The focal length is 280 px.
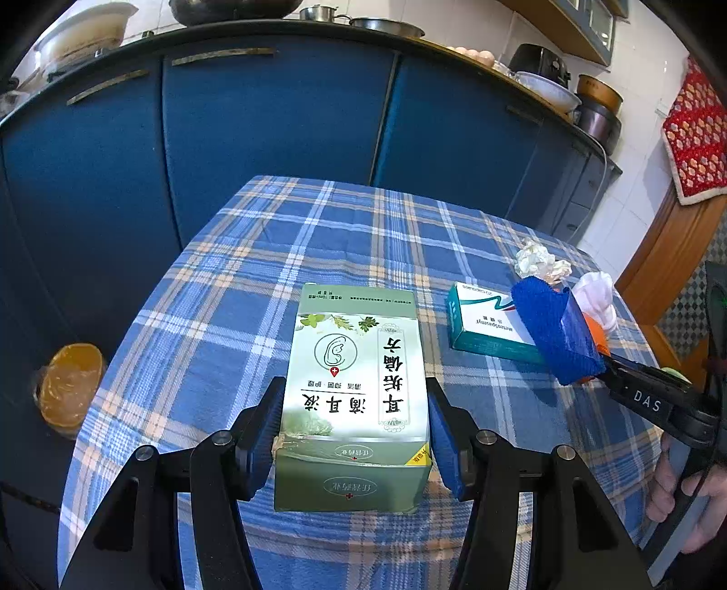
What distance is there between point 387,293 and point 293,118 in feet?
1.313

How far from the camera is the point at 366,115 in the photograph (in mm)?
406

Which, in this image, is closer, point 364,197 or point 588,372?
point 588,372

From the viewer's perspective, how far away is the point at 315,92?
346 millimetres

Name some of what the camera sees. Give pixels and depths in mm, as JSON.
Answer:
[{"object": "teal box", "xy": [481, 325], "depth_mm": 172}, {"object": "green box", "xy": [355, 386], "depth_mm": 105}]

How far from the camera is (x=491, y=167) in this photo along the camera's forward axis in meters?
0.577

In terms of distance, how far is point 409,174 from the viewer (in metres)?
0.527

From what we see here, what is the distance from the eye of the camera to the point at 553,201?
76.2 cm

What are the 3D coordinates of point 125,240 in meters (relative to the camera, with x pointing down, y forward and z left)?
(-0.128, 0.371, 0.424)

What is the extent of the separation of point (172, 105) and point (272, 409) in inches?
18.03

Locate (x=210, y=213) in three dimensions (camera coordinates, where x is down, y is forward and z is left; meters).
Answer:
(-0.174, 0.433, 0.264)

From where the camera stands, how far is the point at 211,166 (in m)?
0.373

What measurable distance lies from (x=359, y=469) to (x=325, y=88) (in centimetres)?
48.9

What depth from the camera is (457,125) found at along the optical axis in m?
0.465

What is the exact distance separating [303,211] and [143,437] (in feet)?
0.825

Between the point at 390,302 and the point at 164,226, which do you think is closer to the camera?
the point at 390,302

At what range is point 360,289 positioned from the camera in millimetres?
136

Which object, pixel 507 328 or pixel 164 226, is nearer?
pixel 507 328
